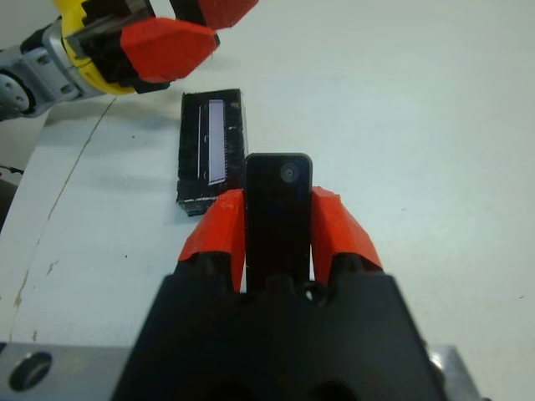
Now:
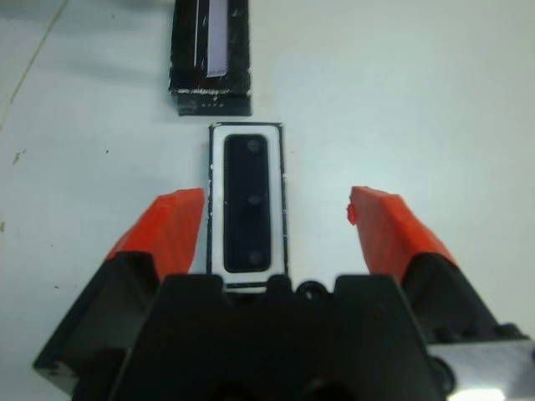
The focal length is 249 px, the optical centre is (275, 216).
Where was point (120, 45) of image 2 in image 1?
[139, 161]
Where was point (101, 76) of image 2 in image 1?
[123, 189]
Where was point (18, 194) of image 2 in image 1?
[49, 301]
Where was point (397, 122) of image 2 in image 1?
[392, 199]
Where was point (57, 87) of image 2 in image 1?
[87, 202]
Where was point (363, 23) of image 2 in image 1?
[348, 112]
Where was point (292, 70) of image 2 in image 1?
hidden
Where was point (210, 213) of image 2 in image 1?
hidden
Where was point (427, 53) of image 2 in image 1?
[415, 128]
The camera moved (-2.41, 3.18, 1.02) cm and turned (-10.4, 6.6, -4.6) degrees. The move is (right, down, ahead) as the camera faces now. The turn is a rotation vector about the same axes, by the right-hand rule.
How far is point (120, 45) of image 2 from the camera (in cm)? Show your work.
Same point in image 1: (139, 161)
Lens distortion: small
Without the rotation = (139, 161) rotated by (10.4, -6.6, 4.6) degrees = (96, 91)
Parallax in y = 91 − 45 = 46 px
Pixels from centre = 91 − 216 = -125 px
Depth = (focal length × move down − pixels from centre × move ahead) ÷ parallax = (249 × 3.18 − (-125) × 1.02) ÷ 46 = (791.82 − (-127.5)) ÷ 46 = 919.32 ÷ 46 = 20.0 cm
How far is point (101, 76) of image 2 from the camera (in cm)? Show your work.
Same point in image 1: (123, 189)
Lens distortion: small
Without the rotation = (123, 189) rotated by (10.4, -6.6, 4.6) degrees = (77, 122)
Parallax in y = 122 − 76 = 46 px
Pixels from centre = 122 − 216 = -94 px
Depth = (focal length × move down − pixels from centre × move ahead) ÷ parallax = (249 × 3.18 − (-94) × 1.02) ÷ 46 = (791.82 − (-95.88)) ÷ 46 = 887.7 ÷ 46 = 19.3 cm
